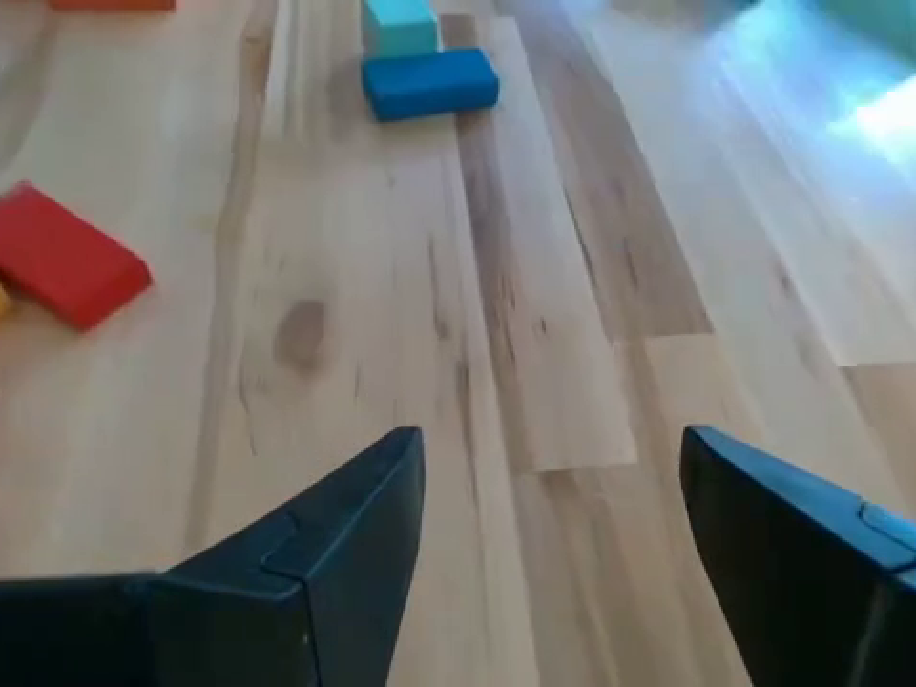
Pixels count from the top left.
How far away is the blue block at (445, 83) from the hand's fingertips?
23.0 cm.
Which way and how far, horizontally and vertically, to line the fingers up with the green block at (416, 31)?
Left by 5.2 cm, then up by 9.1 cm.
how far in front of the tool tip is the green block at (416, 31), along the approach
22.7 cm.
